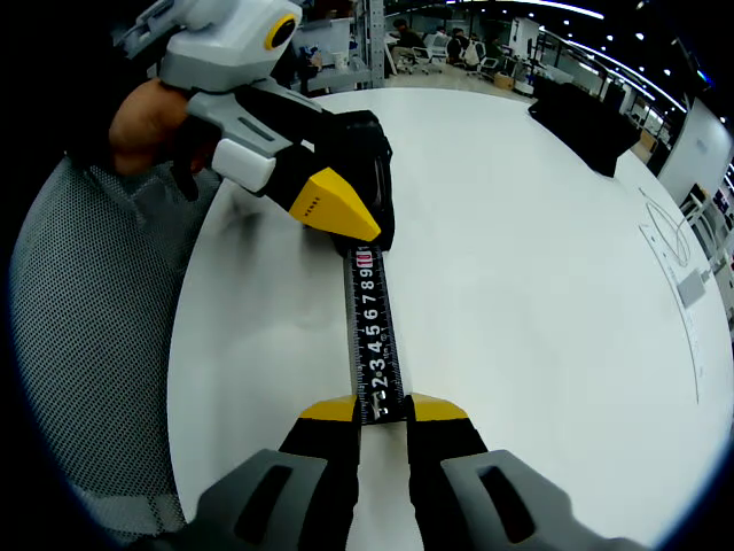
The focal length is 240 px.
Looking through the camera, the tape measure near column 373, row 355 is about 12.3 cm away.
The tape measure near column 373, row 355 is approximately 2.2 cm in width.
